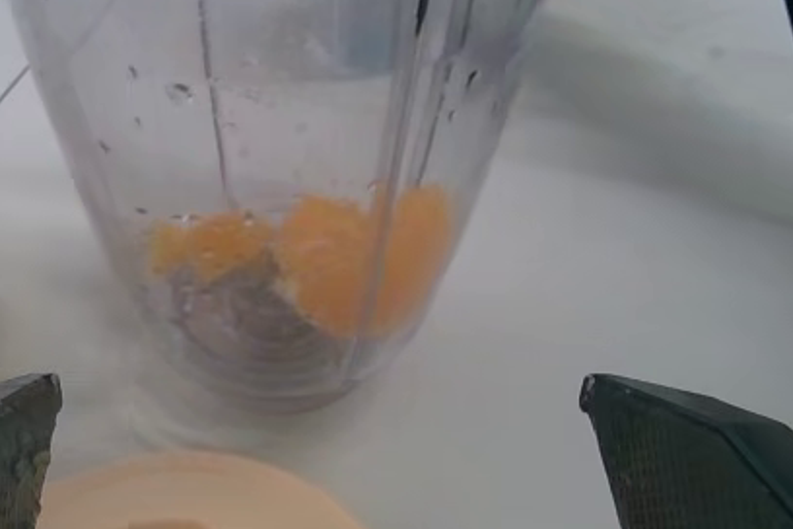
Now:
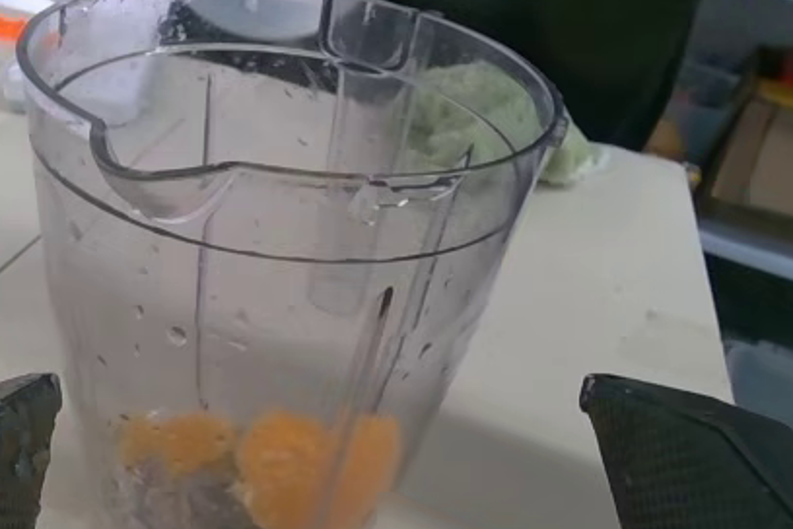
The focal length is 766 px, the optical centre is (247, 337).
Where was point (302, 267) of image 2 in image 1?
out of view
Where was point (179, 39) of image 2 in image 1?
out of view
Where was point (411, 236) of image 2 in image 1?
out of view
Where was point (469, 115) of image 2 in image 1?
out of view
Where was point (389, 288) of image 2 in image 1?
out of view
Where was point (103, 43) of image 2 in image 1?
out of view
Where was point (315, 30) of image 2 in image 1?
out of view
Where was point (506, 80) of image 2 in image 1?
out of view
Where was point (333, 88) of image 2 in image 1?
out of view
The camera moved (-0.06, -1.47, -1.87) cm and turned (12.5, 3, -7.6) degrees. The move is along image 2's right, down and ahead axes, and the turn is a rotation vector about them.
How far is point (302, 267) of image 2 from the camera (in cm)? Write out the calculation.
In image 1: out of view, so can't triangulate
Depth by eye ≈ 15.2 cm
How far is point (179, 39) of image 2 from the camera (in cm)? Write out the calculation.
In image 1: out of view, so can't triangulate
Depth by eye ≈ 23.1 cm
